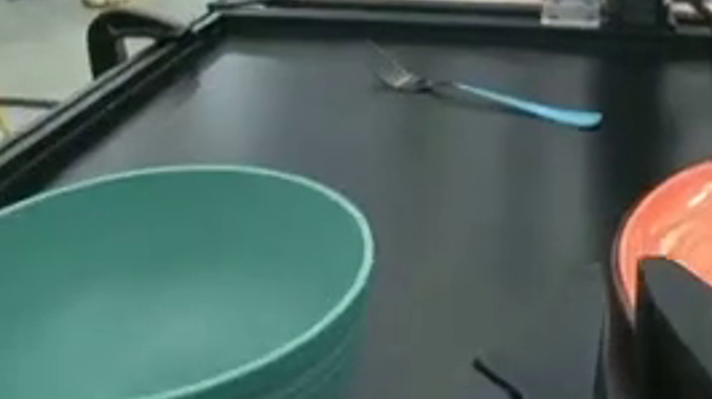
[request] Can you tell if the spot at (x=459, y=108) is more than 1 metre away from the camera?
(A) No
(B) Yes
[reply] A
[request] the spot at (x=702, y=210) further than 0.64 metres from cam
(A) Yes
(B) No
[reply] B
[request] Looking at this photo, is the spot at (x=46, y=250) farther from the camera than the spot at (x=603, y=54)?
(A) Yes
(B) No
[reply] B
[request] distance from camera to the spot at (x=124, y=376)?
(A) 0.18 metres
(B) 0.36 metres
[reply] B
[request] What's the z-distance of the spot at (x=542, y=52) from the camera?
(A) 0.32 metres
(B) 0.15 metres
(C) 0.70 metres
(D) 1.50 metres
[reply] C
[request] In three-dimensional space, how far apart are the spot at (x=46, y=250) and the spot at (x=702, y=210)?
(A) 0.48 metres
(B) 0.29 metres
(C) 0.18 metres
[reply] B
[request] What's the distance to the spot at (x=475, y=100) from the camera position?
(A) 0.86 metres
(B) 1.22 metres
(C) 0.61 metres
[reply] C
